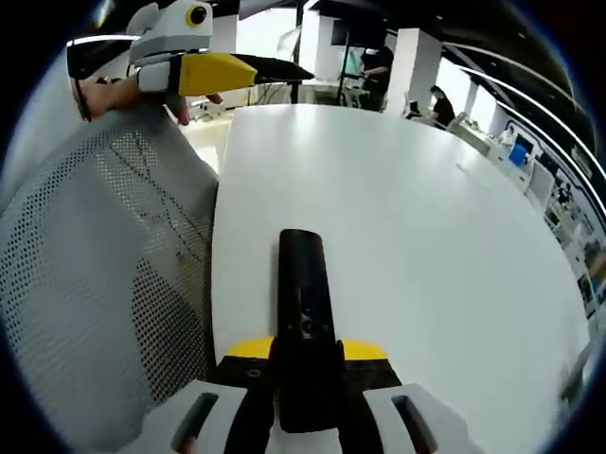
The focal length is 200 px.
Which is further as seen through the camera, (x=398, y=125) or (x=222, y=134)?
(x=222, y=134)

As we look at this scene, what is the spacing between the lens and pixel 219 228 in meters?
0.186

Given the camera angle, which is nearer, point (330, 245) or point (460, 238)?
point (330, 245)

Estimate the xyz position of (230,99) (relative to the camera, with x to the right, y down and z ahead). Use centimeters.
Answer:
(-125.0, -242.8, 261.0)

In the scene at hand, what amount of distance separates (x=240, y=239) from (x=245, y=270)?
0.034 metres

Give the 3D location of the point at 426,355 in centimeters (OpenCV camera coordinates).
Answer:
(9.6, 8.9, 11.6)

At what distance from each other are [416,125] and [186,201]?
34.50 inches

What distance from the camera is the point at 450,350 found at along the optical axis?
0.116 meters

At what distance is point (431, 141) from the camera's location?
49.9 centimetres

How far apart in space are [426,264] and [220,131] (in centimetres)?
284.0

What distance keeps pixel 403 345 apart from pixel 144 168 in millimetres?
263

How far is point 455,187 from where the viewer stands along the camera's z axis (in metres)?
0.300

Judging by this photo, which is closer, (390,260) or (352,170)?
(390,260)

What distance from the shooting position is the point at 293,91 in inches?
28.62

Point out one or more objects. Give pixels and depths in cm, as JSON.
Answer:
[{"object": "broad white counter", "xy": [417, 227], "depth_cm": 21.0}]

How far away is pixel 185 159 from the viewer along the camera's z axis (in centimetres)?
18.9

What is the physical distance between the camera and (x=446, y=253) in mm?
186

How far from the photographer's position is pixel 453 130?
1.668 metres
